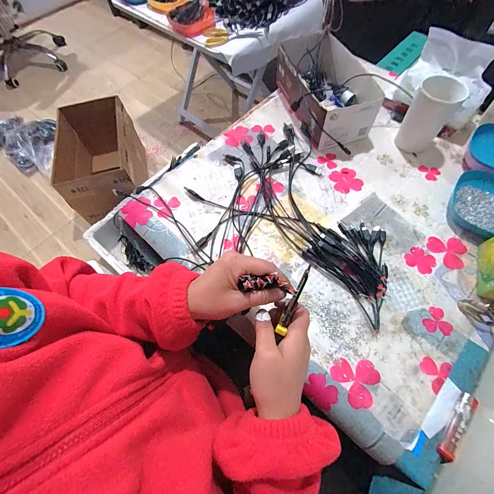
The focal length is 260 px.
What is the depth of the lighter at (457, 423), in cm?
33.5
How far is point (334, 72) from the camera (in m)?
0.530
